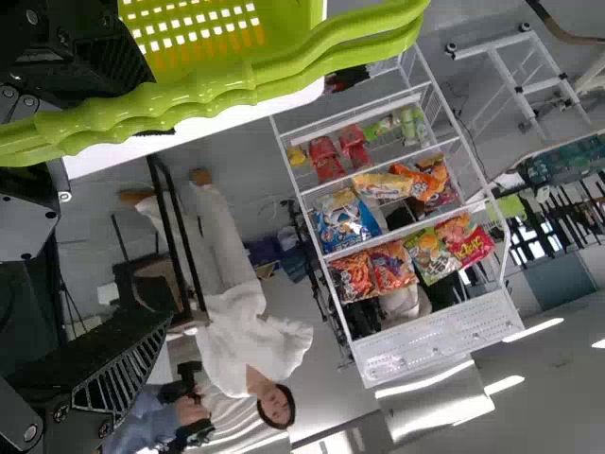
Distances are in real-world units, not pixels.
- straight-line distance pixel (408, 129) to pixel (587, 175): 0.97 meters.
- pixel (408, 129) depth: 1.68 meters.
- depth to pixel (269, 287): 4.72 meters.
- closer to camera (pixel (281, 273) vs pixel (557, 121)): Pixel (557, 121).
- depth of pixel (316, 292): 3.51 meters.
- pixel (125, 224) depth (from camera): 2.75 meters.
